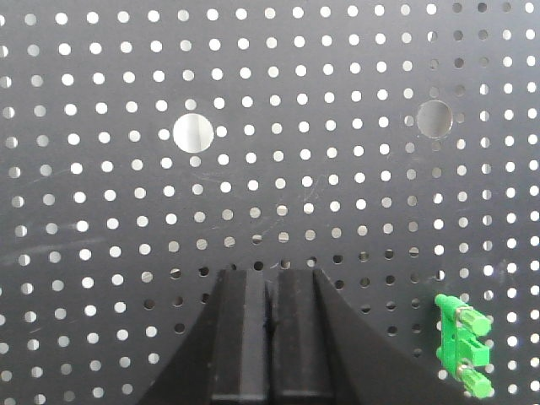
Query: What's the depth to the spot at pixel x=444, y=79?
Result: about 236 mm
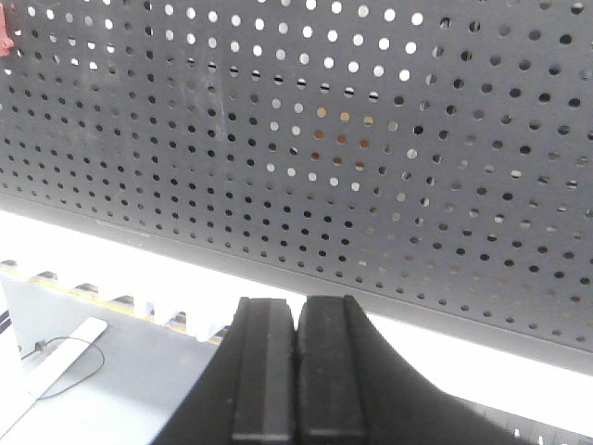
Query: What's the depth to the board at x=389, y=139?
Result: about 307 mm
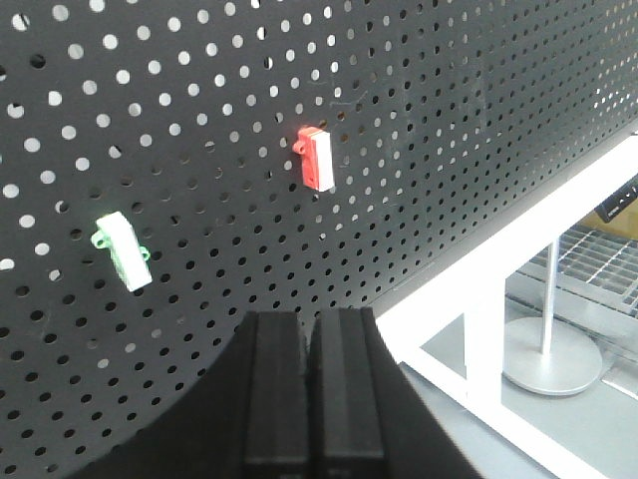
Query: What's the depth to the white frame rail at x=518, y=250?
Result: about 495 mm
